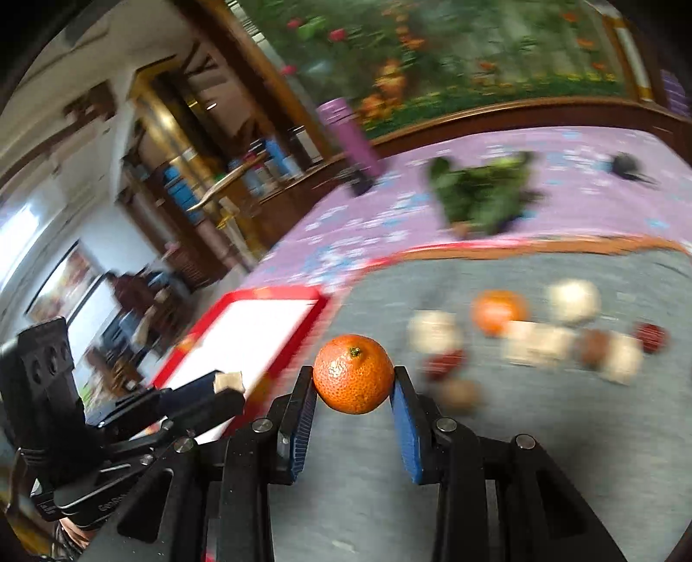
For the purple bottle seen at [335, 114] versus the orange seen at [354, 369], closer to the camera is the orange.
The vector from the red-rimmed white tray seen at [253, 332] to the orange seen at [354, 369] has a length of eleven inches.
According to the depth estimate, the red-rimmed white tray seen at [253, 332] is fourteen inches from the camera.
